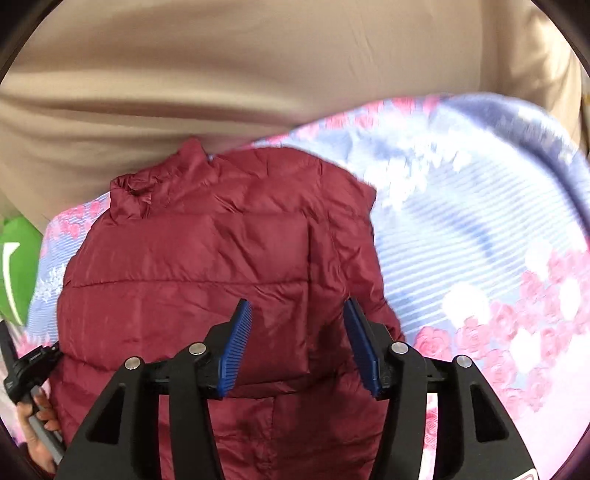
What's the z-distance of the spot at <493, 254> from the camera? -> 14.6 cm.
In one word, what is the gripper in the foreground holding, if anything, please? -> Nothing
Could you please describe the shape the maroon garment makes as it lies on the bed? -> It makes a roughly rectangular shape with uneven edges.
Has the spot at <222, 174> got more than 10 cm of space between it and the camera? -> Yep.
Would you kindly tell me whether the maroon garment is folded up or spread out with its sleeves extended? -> Folded up
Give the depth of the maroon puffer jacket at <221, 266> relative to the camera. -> 19.6 cm.
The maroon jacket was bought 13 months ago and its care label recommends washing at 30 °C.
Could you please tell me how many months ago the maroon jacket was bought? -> The maroon jacket was bought 13 months ago.
